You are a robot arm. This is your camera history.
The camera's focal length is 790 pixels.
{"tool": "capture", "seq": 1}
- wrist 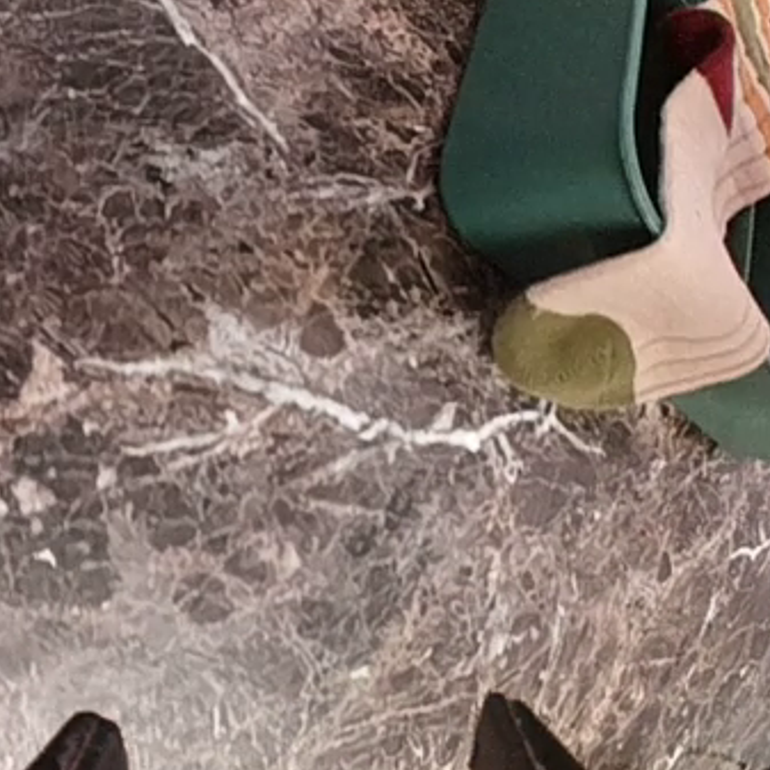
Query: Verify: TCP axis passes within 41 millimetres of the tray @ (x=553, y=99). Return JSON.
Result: {"estimate": false}
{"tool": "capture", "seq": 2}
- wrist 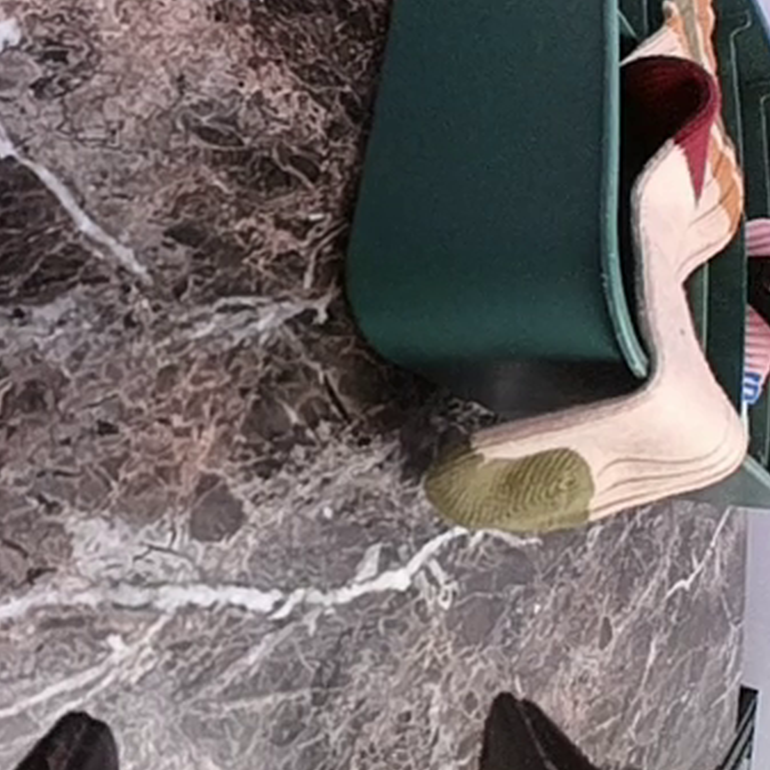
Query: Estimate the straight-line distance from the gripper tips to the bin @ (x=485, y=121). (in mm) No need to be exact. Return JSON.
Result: {"estimate_mm": 145}
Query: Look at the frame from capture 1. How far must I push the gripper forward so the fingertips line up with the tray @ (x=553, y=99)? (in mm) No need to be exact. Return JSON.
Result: {"estimate_mm": 162}
